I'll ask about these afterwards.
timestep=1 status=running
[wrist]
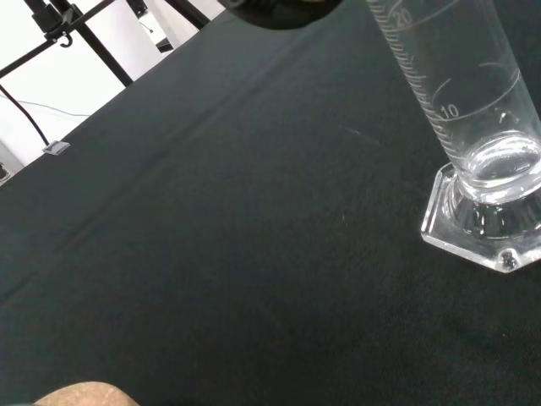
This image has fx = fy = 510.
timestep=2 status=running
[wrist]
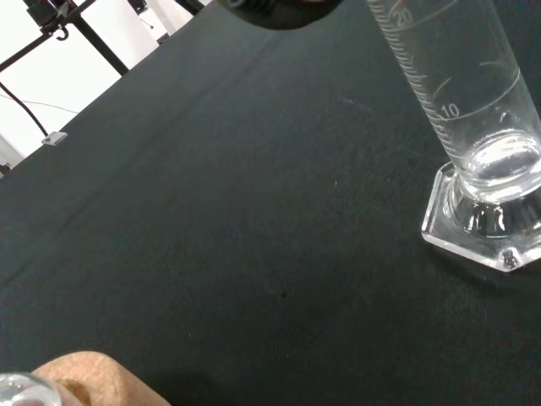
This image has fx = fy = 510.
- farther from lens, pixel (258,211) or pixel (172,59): Pixel (172,59).
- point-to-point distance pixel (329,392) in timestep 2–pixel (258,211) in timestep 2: 0.1 meters.
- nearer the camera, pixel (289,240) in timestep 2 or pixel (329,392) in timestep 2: Pixel (329,392) in timestep 2.
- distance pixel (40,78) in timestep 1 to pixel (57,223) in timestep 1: 2.1 meters.
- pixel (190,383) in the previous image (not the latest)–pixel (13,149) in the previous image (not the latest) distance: 2.2 meters.
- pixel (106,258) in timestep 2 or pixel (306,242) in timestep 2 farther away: Pixel (106,258) in timestep 2.
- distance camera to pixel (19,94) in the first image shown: 2.2 meters.
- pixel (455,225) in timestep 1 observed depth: 0.2 meters.
